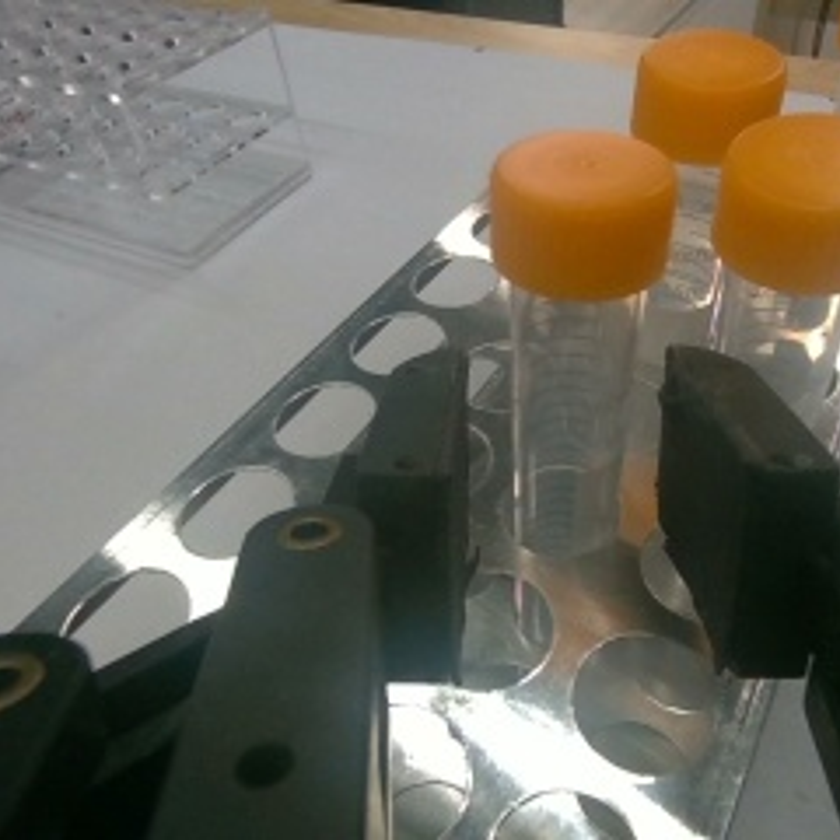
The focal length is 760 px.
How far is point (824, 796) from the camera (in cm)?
15.8
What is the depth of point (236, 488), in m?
0.13
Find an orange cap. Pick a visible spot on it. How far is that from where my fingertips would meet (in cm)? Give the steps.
Where the fingertips would meet: at (570, 463), depth ≈ 11.2 cm
Orange cap: at (579, 183), depth ≈ 8.1 cm
Forward = object depth − fingertip depth = 8.1 − 11.2 = -3.1 cm
Right of the fingertips ≈ -0.1 cm
Down from the fingertips ≈ -3.2 cm
Distance = √(forward² + right² + down²) = √((-3.1)² + (-0.1)² + (-3.2)²) = 4.5 cm
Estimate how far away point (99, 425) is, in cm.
24.6
